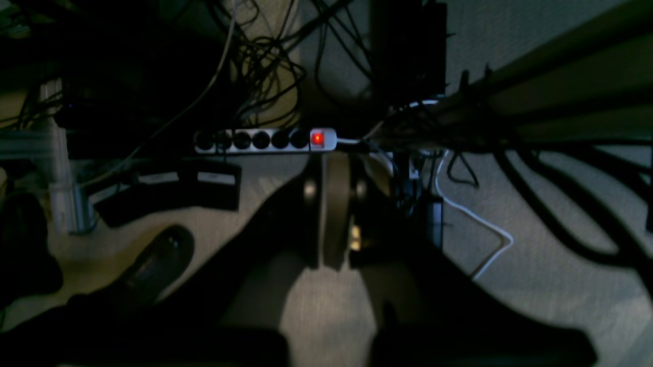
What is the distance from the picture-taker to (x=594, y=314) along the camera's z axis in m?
0.356

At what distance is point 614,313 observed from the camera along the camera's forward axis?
0.354m

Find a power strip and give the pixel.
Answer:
(265, 140)

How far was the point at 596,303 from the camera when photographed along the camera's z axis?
0.354m

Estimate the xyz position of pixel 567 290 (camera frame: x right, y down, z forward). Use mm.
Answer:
(306, 135, 355)

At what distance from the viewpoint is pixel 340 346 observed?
0.385 meters

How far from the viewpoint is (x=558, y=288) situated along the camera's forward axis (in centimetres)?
35.6

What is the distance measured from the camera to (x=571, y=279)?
1.160 ft

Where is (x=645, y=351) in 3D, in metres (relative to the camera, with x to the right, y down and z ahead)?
(0.417, 0.220, 0.356)

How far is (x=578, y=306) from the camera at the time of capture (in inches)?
14.03

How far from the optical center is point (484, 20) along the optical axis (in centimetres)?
29.9
